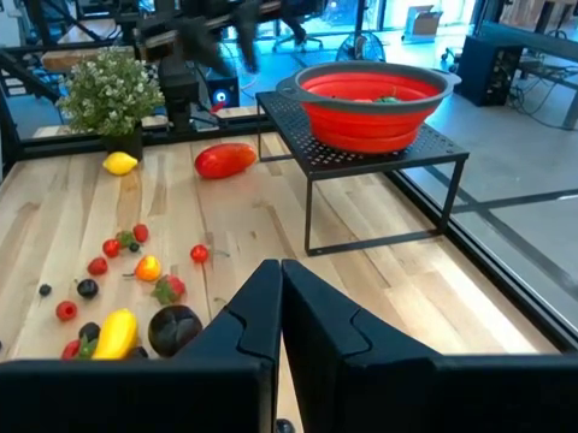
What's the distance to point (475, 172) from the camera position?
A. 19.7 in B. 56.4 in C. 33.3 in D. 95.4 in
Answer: D
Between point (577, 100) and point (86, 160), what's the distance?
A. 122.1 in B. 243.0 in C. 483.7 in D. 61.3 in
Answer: A
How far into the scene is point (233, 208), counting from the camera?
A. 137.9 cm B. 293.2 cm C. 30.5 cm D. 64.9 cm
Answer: D
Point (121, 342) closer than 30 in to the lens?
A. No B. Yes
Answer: B
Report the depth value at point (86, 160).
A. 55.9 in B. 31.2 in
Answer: B
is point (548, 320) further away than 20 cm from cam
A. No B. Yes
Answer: B
